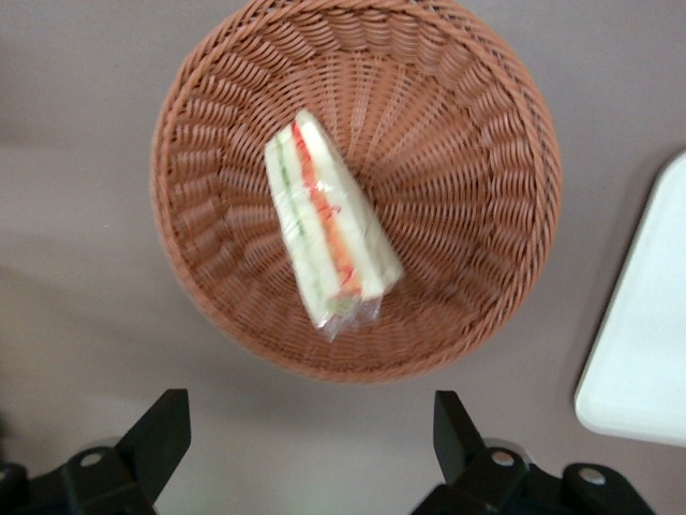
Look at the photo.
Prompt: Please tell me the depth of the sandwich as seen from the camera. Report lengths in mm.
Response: 259 mm

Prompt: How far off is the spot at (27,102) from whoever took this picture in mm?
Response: 350 mm

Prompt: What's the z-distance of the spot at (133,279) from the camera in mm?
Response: 404 mm

